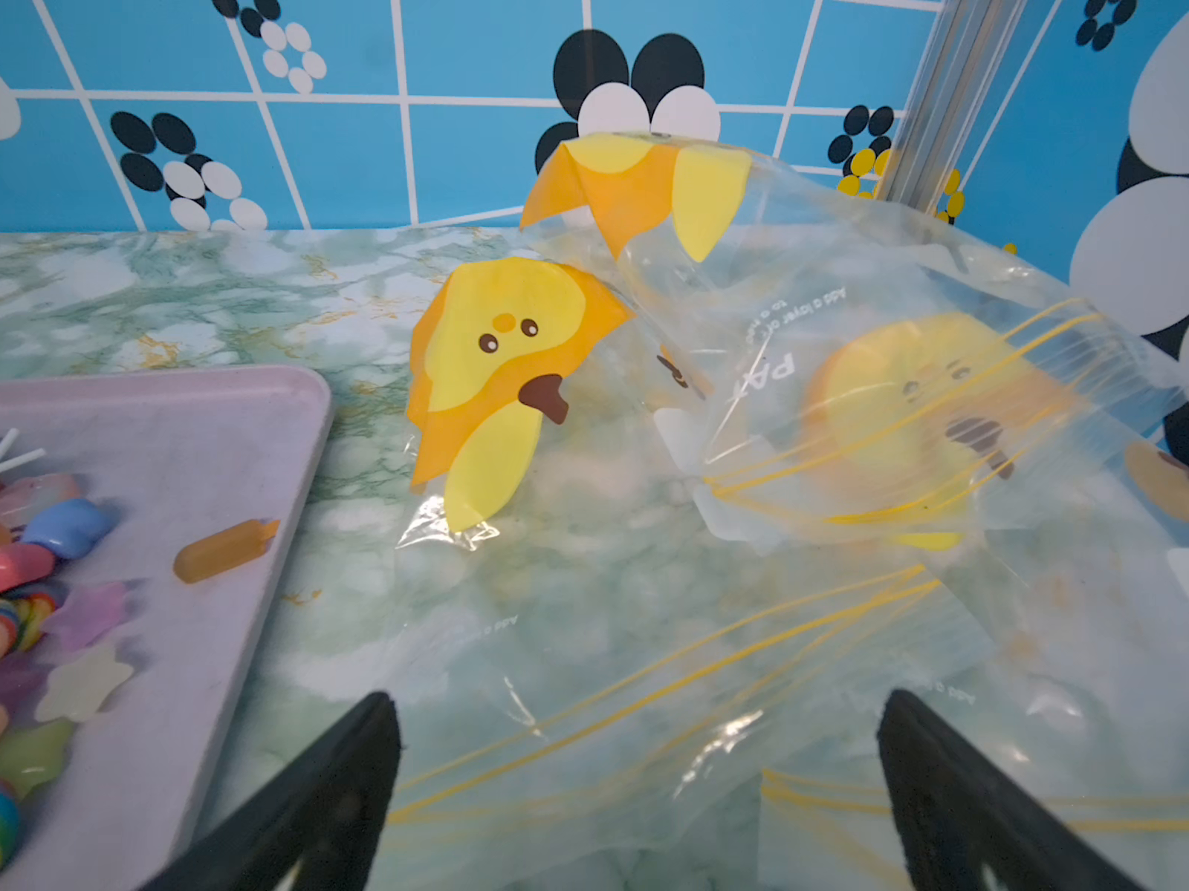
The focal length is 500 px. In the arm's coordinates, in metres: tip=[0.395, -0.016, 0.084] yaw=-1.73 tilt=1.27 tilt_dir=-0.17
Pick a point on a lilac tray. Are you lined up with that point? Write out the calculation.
Lilac tray: at (193, 450)
Where the gripper would land if lowered vertically: (612, 812)
Gap right in the picture ≈ -0.186 m
Gap up in the picture ≈ 0.115 m
Picture right, in the arm's axes = (cos(yaw), sin(yaw)) = (cos(-1.73), sin(-1.73)) = (-0.159, -0.987)
Picture up, in the arm's axes = (-sin(yaw), cos(yaw)) = (0.987, -0.159)
Move = gap right × picture right + gap up × picture up = -0.186 × (-0.159, -0.987) + 0.115 × (0.987, -0.159) = (0.143, 0.165) m
Goal = tip + move = (0.395, -0.016) + (0.143, 0.165) = (0.538, 0.149) m
Distance to move = √(0.143² + 0.165²) = 0.218 m
Lined up (within 0.02 m)? 0.218 ≥ 0.02, so no
